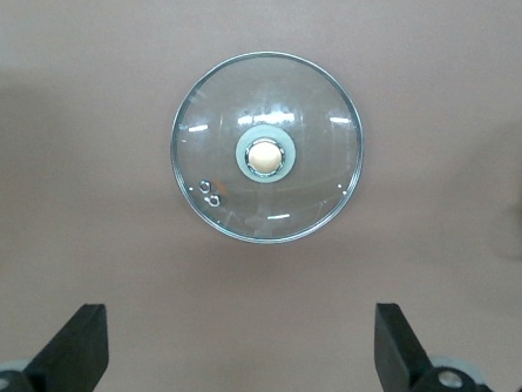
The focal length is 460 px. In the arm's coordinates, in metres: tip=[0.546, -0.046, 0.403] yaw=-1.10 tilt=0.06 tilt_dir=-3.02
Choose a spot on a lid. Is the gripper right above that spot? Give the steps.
Lid: at (269, 142)
Going straight down, the gripper lands at: (268, 154)
Offset right in the picture ≈ 0.002 m
Offset up in the picture ≈ 0.013 m
Picture right, in the arm's axes = (cos(yaw), sin(yaw)) = (cos(-1.10), sin(-1.10)) = (0.454, -0.891)
Picture up, in the arm's axes = (-sin(yaw), cos(yaw)) = (0.891, 0.454)
Move = offset right × picture right + offset up × picture up = 0.002 × (0.454, -0.891) + 0.013 × (0.891, 0.454) = (0.012, 0.004) m
Goal = tip + move = (0.546, -0.046) + (0.012, 0.004) = (0.558, -0.042) m
Distance to move = √(0.012² + 0.004²) = 0.013 m
Lined up (within 0.02 m)? 0.013 < 0.02, so yes
